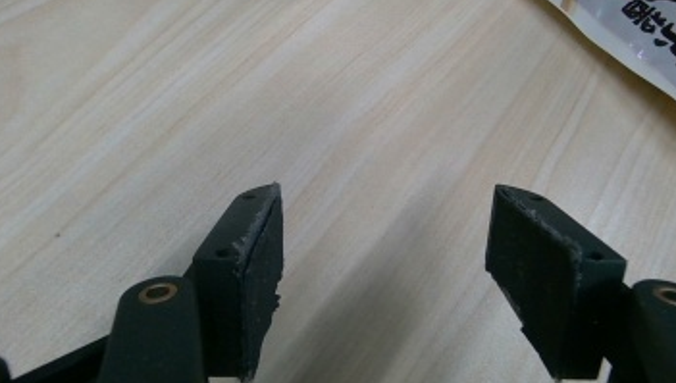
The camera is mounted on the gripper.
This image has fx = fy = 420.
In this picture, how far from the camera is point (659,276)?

~14.1 centimeters

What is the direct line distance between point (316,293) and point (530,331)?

~6.4 centimeters

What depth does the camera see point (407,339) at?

~12.4 centimeters

